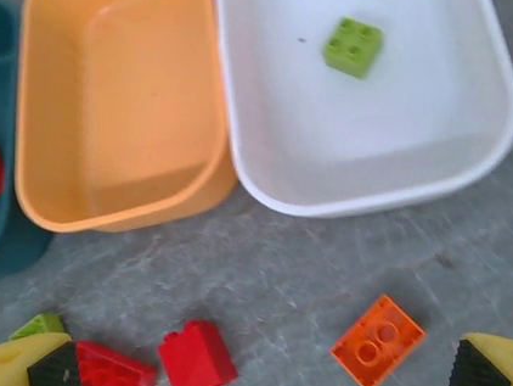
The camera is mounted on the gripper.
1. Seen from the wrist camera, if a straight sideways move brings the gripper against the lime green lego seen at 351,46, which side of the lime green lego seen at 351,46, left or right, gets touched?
left
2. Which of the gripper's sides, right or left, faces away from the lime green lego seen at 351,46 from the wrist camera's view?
left
